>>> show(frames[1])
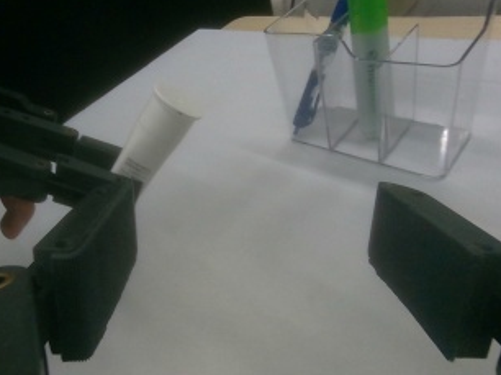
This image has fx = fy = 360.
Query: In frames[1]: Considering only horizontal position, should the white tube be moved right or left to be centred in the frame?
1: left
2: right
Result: 2: right
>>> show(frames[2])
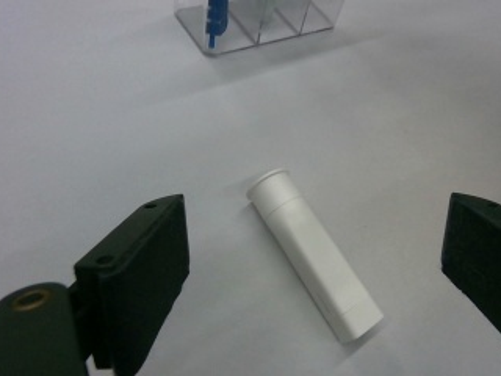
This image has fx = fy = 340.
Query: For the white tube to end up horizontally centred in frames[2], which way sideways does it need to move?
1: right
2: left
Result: 2: left
